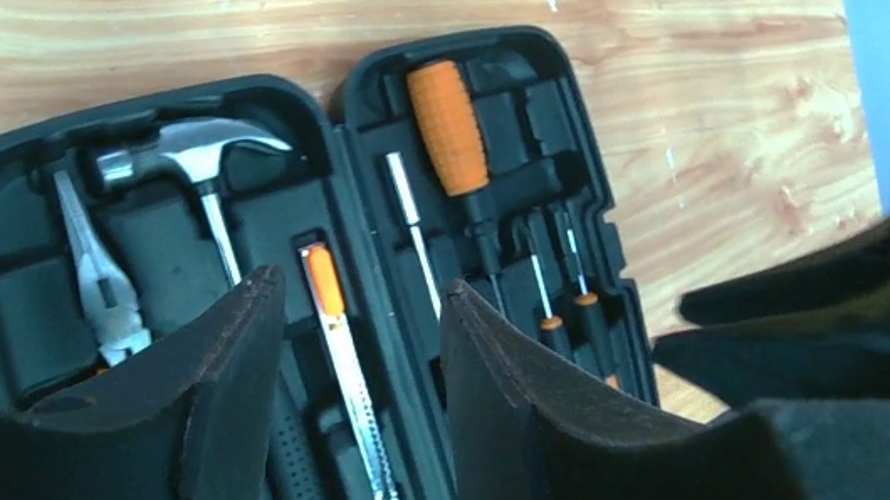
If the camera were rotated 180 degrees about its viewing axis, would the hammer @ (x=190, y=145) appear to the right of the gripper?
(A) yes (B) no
(A)
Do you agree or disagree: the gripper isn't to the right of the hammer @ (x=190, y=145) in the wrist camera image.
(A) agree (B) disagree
(B)
